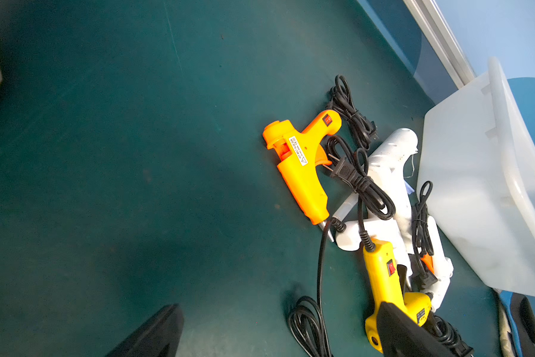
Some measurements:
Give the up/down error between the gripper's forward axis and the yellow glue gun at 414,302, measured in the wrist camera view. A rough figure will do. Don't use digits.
down by thirteen centimetres
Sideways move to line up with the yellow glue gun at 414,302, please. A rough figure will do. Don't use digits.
right by fifteen centimetres
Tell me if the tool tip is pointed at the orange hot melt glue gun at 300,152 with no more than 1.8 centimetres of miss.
no
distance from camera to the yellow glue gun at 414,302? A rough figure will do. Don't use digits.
twenty-three centimetres
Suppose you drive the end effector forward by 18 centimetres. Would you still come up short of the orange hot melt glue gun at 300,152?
no
